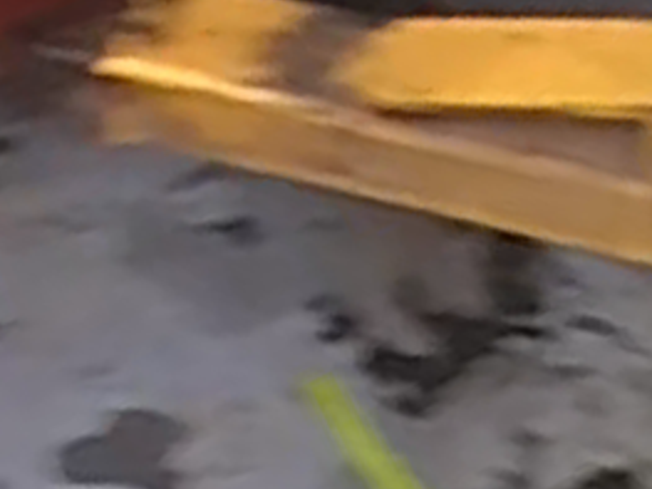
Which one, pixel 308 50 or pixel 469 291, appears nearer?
pixel 308 50

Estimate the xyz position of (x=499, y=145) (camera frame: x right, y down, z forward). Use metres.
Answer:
(0.120, -0.068, 1.345)

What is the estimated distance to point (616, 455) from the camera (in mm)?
1461

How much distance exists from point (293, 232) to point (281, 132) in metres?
0.178

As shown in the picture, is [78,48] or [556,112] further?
[78,48]

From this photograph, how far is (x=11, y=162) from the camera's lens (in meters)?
1.639

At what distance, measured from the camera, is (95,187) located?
1632 millimetres

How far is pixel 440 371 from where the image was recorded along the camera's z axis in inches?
59.59

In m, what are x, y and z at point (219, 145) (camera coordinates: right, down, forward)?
(-0.078, -0.073, 1.445)

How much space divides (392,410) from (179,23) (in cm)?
33.2

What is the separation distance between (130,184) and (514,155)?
42.4 cm

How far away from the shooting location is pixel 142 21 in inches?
56.54

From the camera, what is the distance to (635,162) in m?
1.304

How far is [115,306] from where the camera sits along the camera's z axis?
156.5 centimetres

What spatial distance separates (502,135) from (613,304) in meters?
0.254

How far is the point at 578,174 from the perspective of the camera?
132.2cm

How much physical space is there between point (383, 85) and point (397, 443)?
0.279 metres

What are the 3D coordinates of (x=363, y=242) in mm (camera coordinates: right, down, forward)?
(30, -2, 1574)

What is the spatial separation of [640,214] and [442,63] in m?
0.175

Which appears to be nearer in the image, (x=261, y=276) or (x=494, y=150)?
(x=494, y=150)

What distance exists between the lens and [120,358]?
1.540 meters
